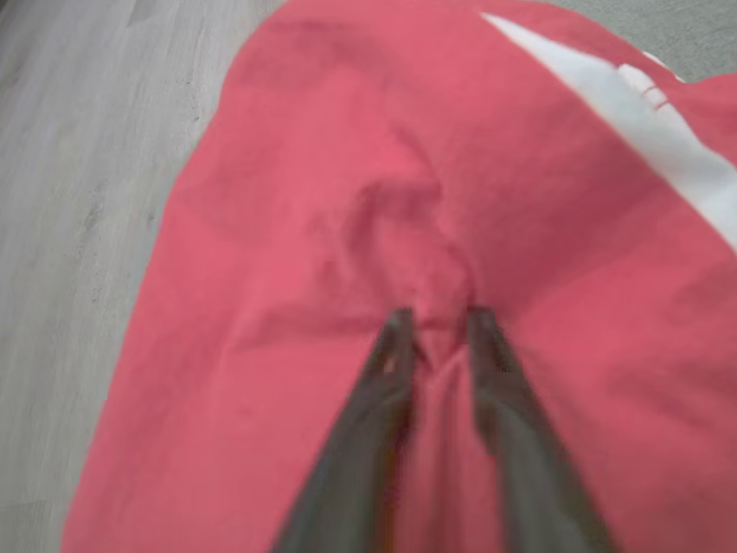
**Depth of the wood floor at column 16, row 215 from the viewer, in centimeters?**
111.1

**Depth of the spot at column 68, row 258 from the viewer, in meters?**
0.969

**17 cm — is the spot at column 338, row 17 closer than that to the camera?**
yes

